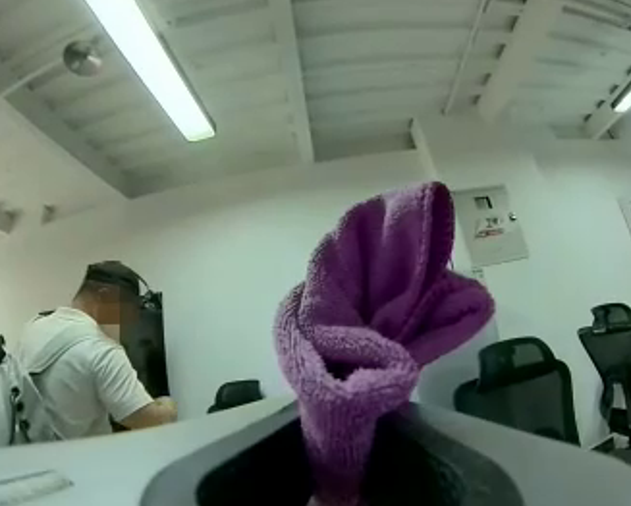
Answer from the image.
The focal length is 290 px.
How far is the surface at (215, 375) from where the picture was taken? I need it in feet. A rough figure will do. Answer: About 6 feet from the camera.
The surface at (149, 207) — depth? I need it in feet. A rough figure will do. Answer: 7 feet from the camera.
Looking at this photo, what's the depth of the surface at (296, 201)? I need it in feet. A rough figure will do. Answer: About 7 feet from the camera.
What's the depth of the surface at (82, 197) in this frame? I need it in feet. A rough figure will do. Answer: Roughly 7 feet from the viewpoint.
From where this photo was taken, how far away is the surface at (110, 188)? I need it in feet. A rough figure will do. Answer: 7 feet or so.
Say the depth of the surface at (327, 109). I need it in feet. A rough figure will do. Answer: It's roughly 6 feet from the lens.
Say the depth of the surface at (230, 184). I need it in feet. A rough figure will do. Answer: The camera is 7 feet from the surface at (230, 184).
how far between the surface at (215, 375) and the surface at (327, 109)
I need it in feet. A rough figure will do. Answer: Roughly 6 feet in a straight line.
